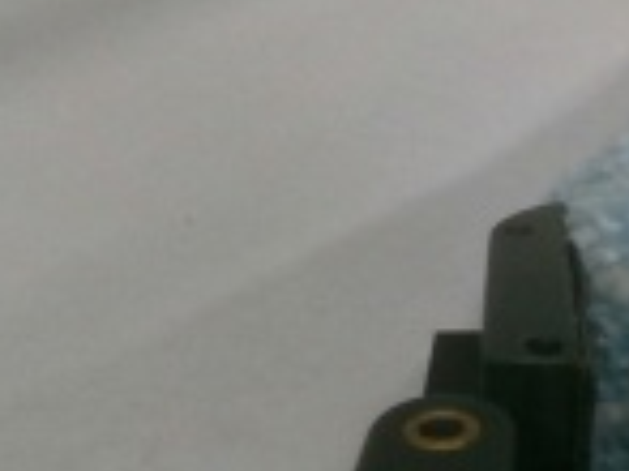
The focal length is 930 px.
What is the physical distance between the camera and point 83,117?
132 mm

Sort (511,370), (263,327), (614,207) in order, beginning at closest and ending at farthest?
(511,370)
(614,207)
(263,327)

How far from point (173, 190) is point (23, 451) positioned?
36 mm

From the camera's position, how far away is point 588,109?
131 millimetres

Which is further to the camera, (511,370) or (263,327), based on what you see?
(263,327)

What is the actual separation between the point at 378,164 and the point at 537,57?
0.030 metres

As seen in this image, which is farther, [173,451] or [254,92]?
[254,92]

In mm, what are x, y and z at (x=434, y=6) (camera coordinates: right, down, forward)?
(18, -34, 139)

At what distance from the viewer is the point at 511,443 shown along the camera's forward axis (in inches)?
2.63

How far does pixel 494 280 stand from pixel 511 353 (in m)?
0.014

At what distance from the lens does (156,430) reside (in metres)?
0.113

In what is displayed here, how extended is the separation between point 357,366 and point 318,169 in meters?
0.028

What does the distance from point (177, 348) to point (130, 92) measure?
3.7cm

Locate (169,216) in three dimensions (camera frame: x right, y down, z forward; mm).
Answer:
(-18, -2, 125)

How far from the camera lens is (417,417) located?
0.236 feet

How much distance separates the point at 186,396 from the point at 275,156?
3.4 cm

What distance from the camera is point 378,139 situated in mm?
129

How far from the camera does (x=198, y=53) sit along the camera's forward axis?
136 millimetres

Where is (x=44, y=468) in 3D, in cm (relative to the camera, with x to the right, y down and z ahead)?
(-2.9, 2.6, 11.2)

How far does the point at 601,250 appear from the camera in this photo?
94 mm

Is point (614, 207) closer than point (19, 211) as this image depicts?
Yes

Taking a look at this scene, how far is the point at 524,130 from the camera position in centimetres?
13.0

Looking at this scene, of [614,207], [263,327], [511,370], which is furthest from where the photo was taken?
[263,327]
